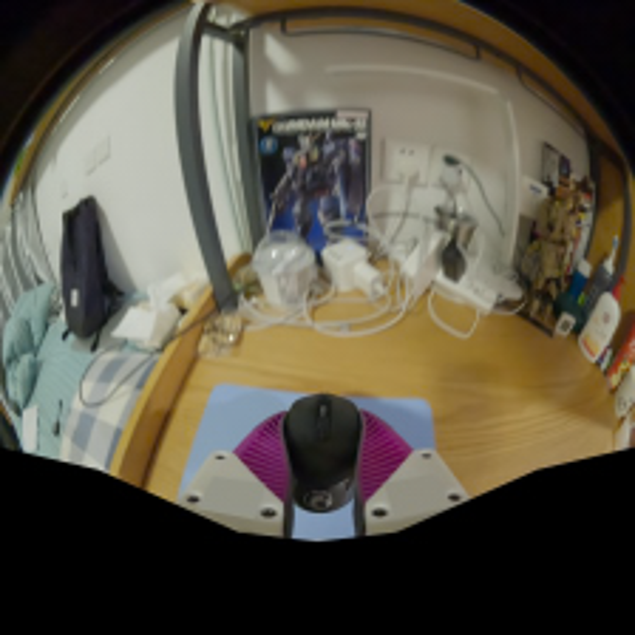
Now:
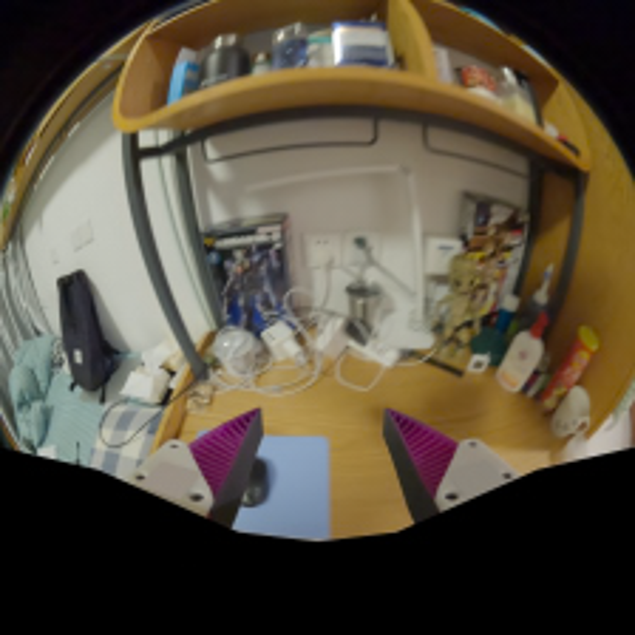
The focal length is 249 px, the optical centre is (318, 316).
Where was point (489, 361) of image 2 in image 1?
[573, 323]
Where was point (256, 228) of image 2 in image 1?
[334, 111]
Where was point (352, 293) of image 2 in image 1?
[445, 216]
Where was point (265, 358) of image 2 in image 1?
[322, 286]
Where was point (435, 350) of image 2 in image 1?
[525, 302]
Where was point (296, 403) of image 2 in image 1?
[374, 349]
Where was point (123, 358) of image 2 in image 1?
[127, 299]
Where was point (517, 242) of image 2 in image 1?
[588, 206]
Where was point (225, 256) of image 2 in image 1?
[285, 143]
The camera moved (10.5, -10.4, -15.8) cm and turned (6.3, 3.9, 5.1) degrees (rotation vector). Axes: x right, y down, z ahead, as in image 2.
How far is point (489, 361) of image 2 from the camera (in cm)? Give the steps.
Match in image 1: (573, 323)
Lens distortion: too large to triangulate
Estimated depth ≈ 49.1 cm
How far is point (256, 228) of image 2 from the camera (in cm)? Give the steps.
Match in image 1: (334, 111)
Lens distortion: too large to triangulate
Estimated depth ≈ 47.3 cm
